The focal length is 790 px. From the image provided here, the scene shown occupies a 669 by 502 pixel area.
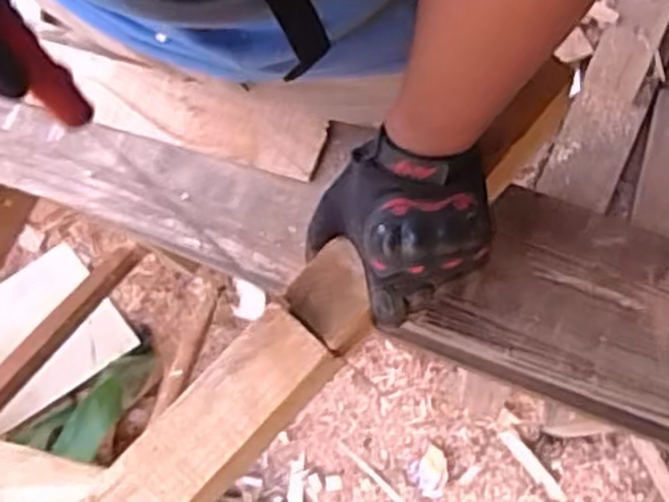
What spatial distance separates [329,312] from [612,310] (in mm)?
260

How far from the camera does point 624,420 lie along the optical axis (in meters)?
0.713

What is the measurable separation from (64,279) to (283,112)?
987mm

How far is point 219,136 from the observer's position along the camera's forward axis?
29.18 inches

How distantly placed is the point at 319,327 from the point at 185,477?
0.137 m

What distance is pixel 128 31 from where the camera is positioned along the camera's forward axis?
572 millimetres

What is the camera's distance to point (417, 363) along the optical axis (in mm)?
1318

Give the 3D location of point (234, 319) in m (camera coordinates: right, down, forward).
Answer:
(-0.165, 0.117, 1.378)

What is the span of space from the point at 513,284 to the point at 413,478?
0.796 m

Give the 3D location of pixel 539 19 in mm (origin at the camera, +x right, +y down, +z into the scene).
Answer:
(90, -101, 338)

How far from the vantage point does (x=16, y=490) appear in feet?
2.299

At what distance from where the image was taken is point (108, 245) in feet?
4.626

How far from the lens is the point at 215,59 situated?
546 mm

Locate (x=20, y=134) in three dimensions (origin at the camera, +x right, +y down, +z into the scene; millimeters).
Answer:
(-278, -104, 749)

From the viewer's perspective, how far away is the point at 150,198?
721mm

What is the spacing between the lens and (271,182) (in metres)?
0.717
